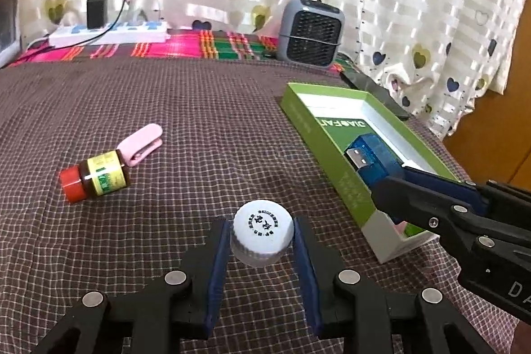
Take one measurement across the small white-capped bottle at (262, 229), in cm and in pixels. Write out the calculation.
Real size ≈ 3.0 cm
Edges: (260, 267), (265, 200)
Size in pixels = √((265 − 260)² + (267 − 200)²) = 67 px
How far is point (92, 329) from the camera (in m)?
0.051
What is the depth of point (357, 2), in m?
0.591
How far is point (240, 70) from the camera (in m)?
0.432
